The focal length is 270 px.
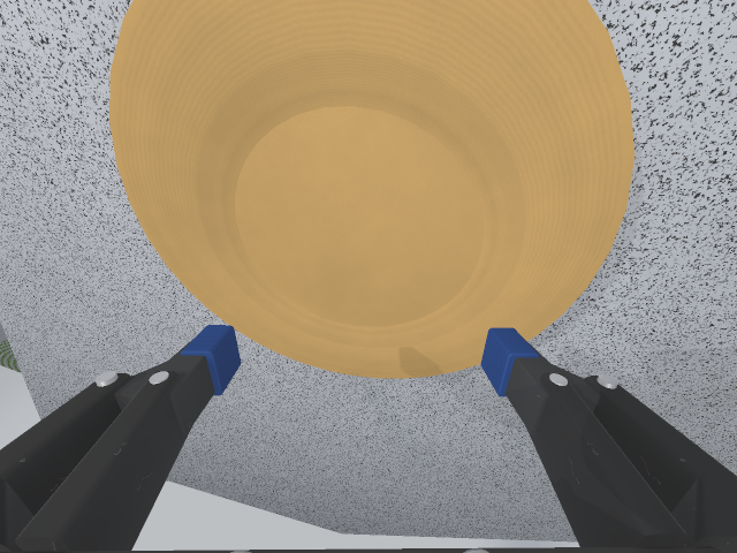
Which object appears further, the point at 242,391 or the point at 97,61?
the point at 242,391

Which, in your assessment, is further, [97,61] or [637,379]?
[637,379]

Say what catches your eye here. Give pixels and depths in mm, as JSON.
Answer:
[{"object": "plate", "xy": [374, 168], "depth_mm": 119}]

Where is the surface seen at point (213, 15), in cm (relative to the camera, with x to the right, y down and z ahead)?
(-5.1, -8.5, 8.7)

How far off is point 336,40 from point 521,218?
0.099 meters

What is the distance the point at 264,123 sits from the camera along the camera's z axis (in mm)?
113

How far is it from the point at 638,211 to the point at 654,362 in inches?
4.97

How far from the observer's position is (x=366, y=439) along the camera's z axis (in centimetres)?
34.7

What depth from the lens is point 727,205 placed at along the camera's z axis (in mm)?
112

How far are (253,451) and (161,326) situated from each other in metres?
0.339

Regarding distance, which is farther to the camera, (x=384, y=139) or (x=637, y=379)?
(x=637, y=379)

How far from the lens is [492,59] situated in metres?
0.084

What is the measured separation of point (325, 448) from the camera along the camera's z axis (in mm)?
396

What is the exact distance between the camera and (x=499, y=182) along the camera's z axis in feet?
0.368

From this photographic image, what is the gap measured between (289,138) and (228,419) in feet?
1.330

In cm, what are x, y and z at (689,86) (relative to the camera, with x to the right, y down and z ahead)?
(10.9, -6.4, 9.0)

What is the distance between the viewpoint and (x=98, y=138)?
134 mm

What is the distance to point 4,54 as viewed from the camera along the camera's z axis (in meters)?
0.116
